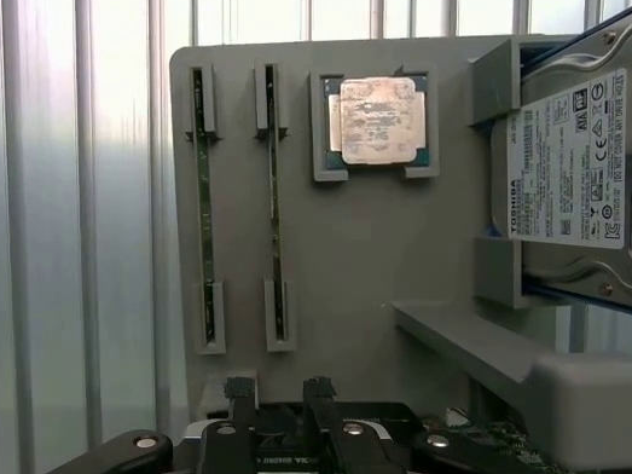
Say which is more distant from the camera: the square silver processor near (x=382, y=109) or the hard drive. square silver processor
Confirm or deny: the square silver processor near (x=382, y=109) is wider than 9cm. no
